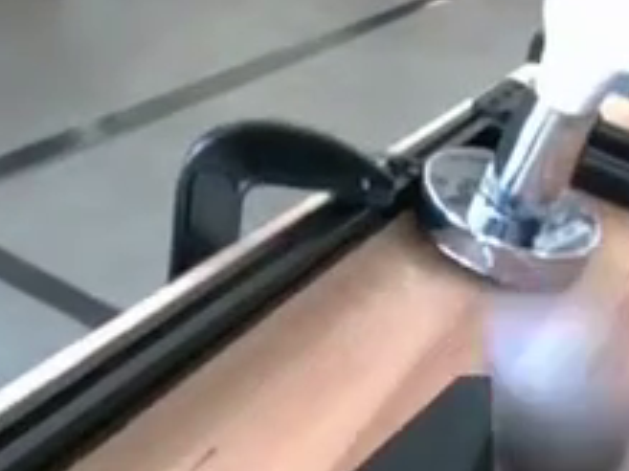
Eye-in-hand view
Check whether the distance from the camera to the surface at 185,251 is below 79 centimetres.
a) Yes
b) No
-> a)
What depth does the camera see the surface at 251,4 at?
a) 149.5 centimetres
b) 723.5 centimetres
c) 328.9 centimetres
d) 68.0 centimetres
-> c)
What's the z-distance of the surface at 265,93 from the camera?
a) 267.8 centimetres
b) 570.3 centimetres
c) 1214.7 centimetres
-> a)
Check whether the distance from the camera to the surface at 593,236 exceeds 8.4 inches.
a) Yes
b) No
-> a)
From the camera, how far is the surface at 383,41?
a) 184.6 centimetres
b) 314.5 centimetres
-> b)
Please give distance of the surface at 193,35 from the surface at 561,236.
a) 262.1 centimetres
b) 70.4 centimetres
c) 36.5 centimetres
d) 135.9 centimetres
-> a)
